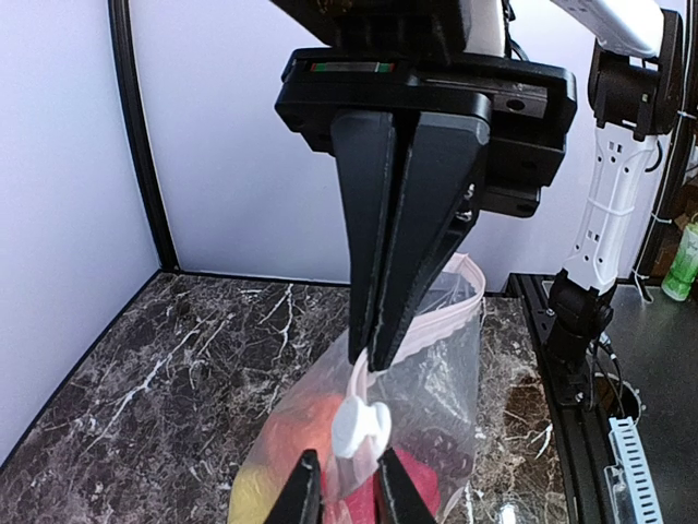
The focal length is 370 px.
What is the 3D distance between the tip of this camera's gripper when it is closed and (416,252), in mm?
61

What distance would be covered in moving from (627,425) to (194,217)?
32.84 inches

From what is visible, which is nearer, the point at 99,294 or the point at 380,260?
the point at 380,260

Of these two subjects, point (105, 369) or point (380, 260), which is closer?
point (380, 260)

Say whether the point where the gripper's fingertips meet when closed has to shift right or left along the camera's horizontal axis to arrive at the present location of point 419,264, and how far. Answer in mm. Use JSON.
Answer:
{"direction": "right", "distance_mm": 20}

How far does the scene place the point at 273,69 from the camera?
553 mm

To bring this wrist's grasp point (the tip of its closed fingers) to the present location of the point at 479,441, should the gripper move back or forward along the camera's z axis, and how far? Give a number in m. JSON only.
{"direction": "forward", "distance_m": 0.294}

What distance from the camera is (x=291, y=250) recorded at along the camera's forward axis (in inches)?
28.87

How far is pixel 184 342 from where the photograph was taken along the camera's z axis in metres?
0.55

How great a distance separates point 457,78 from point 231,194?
642 mm

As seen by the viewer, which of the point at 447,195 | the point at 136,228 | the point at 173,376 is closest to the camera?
the point at 447,195

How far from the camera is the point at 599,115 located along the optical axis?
0.30 m

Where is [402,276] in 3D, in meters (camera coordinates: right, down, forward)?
(0.018, 0.004, 0.106)

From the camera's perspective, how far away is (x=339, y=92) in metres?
0.11

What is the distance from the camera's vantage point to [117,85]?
0.57 metres

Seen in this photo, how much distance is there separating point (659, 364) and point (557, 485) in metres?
0.30

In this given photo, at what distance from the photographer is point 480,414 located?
0.42 m

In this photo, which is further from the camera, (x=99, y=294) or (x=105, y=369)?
(x=99, y=294)

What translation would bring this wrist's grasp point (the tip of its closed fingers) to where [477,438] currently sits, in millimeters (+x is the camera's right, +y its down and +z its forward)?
(160, 152, 298)

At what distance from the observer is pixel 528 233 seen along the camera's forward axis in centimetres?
62.6

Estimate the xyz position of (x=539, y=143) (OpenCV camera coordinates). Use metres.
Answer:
(0.065, -0.039, 0.106)

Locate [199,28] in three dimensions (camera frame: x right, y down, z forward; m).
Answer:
(-0.243, -0.404, 0.527)

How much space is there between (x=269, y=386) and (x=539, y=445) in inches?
13.93

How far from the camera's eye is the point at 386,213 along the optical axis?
10.9 cm

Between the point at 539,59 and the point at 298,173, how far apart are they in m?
0.45

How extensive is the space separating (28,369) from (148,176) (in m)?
0.43

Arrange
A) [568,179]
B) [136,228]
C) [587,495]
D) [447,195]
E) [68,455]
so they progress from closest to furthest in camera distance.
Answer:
[447,195]
[587,495]
[68,455]
[568,179]
[136,228]
